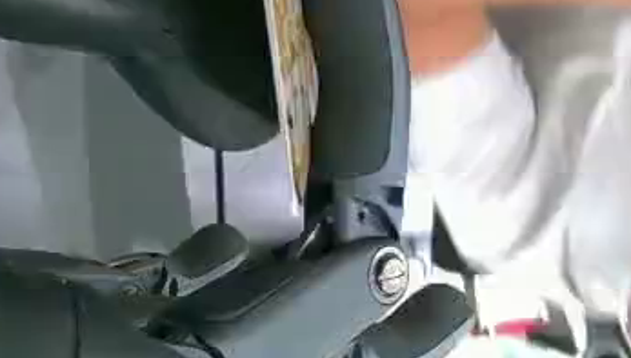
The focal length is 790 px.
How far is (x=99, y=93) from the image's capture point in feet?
3.881

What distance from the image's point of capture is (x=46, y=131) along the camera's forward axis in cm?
120.6

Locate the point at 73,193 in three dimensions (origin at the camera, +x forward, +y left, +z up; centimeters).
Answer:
(114.6, 35.2, -2.0)

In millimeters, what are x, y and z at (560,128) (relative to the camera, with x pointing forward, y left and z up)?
(692, -216, 46)

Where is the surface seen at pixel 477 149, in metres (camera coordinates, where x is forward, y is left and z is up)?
(0.669, -0.137, 0.026)

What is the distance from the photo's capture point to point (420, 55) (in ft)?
1.916

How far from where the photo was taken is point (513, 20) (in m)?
0.758

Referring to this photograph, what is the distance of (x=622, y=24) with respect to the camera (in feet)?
2.348

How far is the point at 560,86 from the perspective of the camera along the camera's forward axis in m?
0.698

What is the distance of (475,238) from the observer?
0.740 m

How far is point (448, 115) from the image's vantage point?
633 mm

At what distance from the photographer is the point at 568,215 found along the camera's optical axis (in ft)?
2.309
